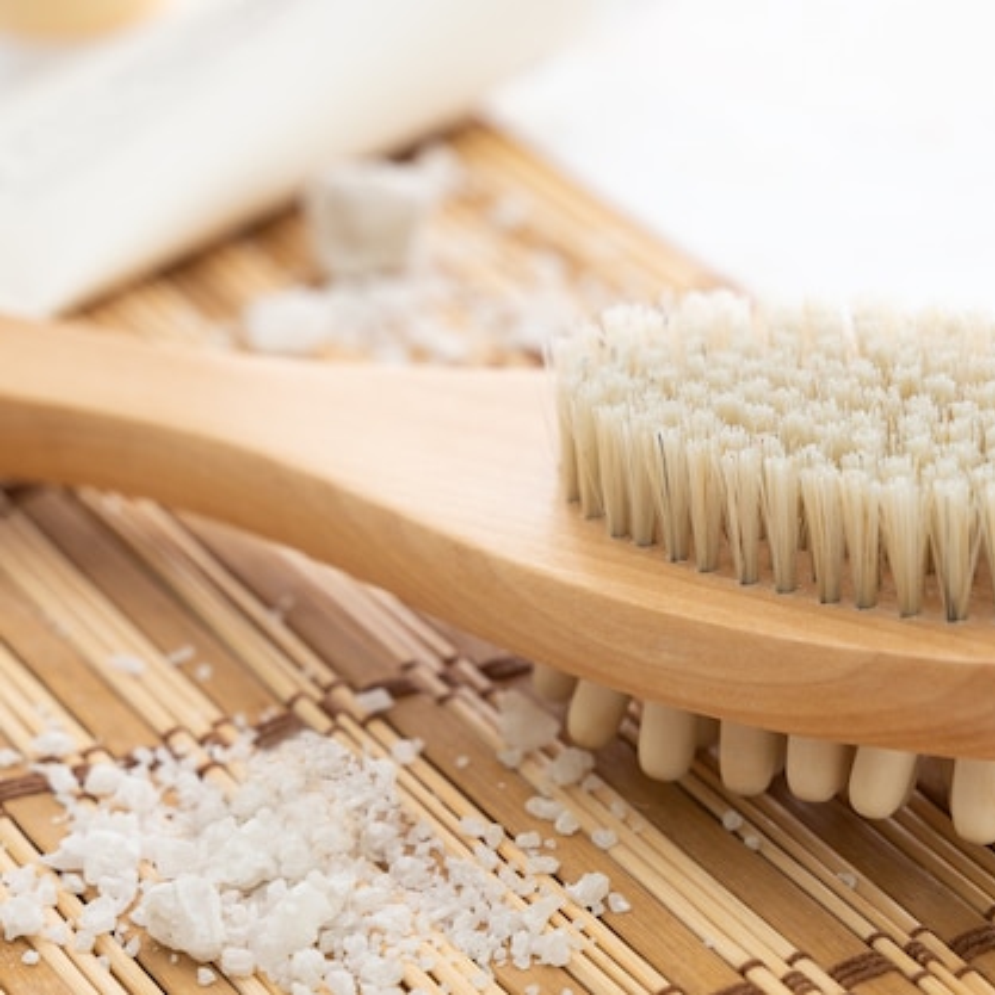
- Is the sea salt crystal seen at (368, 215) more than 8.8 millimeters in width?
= Yes
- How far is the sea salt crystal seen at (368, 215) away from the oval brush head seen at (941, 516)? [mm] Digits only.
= 182
